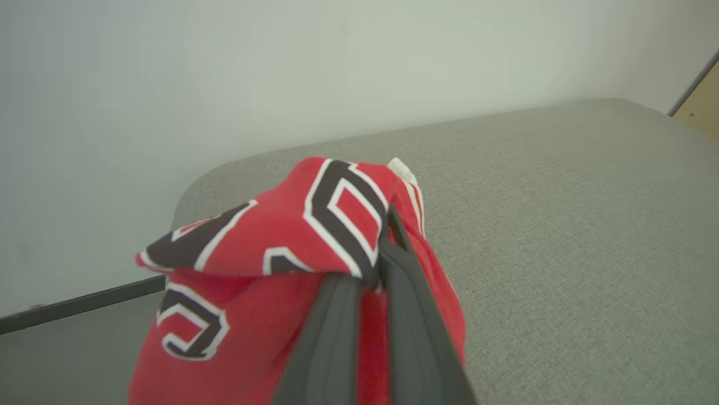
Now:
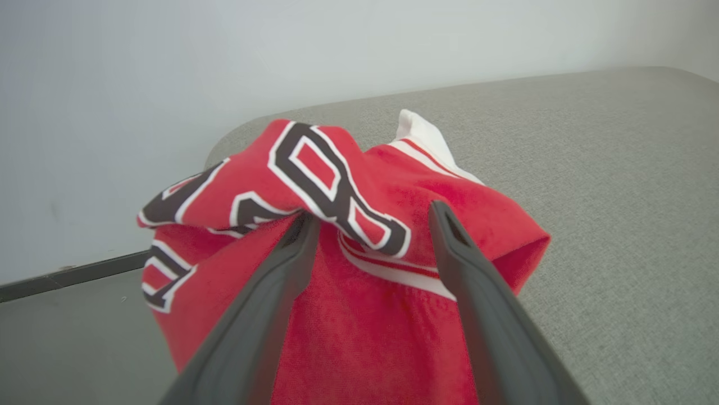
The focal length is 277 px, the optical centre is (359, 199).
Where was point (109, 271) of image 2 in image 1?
[79, 309]
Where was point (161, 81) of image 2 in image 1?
[133, 131]
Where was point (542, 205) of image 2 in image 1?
[481, 250]
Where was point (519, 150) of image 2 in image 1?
[465, 196]
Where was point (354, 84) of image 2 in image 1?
[320, 129]
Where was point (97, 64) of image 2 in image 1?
[70, 118]
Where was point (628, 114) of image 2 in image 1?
[568, 155]
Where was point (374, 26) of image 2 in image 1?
[336, 79]
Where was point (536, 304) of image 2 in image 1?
[467, 348]
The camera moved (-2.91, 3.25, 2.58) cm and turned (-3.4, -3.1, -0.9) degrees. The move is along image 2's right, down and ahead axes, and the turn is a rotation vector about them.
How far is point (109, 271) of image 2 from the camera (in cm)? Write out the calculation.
Match in image 1: (79, 309)
Lens distortion: too large to triangulate
Estimated depth ≈ 50.8 cm
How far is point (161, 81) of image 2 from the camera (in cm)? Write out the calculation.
Match in image 1: (133, 131)
Lens distortion: small
Without the rotation = (133, 131) rotated by (3.4, 3.1, 0.9) degrees = (155, 113)
Disparity in y = 113 − 81 = 32 px
Pixels from centre = 113 − 199 = -86 px
Depth = (focal length × move down − pixels from centre × move ahead) / disparity = (277 × 3.25 − (-86) × 2.58) / 32 = (900.25 − (-221.88)) / 32 = 1122.13 / 32 = 35.1 cm
